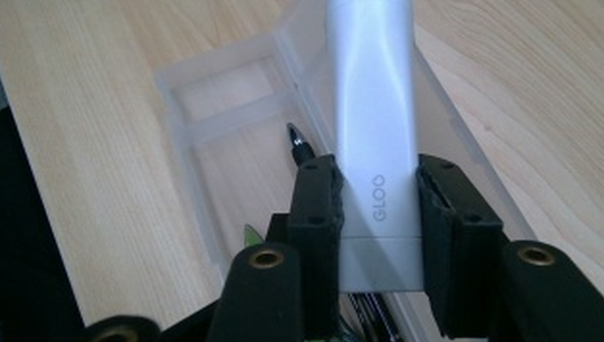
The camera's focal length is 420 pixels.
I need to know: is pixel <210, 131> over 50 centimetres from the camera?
No.
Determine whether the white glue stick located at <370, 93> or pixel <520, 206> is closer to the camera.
white glue stick located at <370, 93>
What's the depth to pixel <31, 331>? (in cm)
26.5
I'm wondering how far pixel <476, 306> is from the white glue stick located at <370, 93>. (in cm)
5.7
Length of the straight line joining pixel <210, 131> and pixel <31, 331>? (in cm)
16.2
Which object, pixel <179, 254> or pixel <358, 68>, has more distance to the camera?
pixel <179, 254>
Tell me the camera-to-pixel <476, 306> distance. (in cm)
7.6
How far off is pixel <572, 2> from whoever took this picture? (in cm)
25.8
